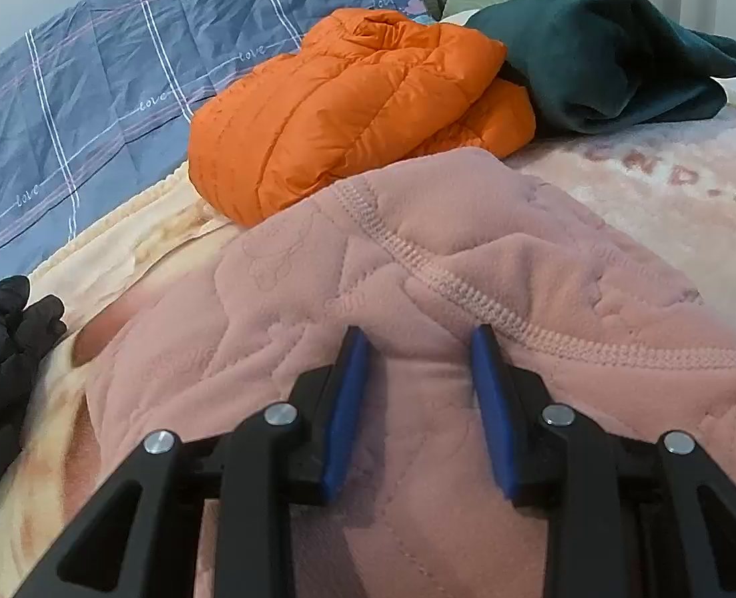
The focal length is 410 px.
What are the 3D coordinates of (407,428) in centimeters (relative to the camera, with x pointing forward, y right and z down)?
(10.3, 0.9, 3.3)

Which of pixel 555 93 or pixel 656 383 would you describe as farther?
pixel 555 93

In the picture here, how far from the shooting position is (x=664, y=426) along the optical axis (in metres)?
0.088

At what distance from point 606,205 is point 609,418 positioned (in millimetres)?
189

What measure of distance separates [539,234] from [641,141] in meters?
0.228

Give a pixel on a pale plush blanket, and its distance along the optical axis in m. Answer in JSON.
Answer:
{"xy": [718, 213], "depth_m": 0.193}

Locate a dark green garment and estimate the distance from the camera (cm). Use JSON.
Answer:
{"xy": [604, 66], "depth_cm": 23.1}

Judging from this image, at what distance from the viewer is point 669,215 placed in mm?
208

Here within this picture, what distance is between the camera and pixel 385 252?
0.451ft

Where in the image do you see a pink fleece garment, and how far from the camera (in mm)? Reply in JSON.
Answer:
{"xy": [351, 279], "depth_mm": 133}

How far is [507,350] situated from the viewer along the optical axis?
4.57 inches

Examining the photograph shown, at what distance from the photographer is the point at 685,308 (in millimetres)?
103

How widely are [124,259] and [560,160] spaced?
50.4 cm

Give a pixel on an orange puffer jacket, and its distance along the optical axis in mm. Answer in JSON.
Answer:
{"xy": [364, 113], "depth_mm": 245}

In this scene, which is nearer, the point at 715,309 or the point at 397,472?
the point at 397,472

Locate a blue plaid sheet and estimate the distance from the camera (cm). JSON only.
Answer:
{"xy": [117, 46], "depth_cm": 67.9}

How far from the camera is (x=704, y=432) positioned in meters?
0.082

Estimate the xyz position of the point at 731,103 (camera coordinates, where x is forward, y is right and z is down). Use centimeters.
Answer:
(27.2, 38.2, -19.3)

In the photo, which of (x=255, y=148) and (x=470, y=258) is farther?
(x=255, y=148)

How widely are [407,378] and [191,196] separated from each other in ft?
1.529

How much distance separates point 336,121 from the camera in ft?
0.794

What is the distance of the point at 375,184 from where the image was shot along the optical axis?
15.1cm
